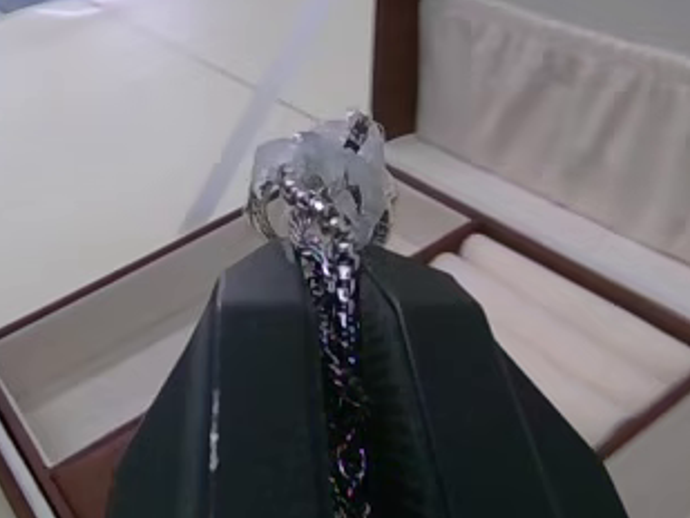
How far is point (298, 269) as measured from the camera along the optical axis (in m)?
0.088

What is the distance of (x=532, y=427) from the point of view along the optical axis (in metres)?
0.070

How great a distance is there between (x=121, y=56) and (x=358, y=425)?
55.3cm

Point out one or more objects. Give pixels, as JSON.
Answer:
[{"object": "silver chain", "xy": [322, 199]}]

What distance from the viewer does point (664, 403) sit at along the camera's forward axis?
0.711 feet

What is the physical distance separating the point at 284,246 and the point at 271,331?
0.027 meters

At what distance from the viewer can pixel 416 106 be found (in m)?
0.329

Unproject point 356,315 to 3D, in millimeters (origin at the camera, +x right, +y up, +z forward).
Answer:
(1, -6, 86)

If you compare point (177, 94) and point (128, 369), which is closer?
point (128, 369)

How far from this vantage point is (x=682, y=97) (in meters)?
0.255

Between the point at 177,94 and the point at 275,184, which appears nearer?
the point at 275,184

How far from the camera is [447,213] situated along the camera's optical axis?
0.956 feet

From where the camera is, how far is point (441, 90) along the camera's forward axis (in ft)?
1.048

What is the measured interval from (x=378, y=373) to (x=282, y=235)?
1.15 inches

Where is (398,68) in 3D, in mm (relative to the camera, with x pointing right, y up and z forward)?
(19, 69, 319)

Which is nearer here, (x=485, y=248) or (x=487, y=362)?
(x=487, y=362)

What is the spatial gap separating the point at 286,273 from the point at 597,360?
0.157m

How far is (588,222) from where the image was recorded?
282mm
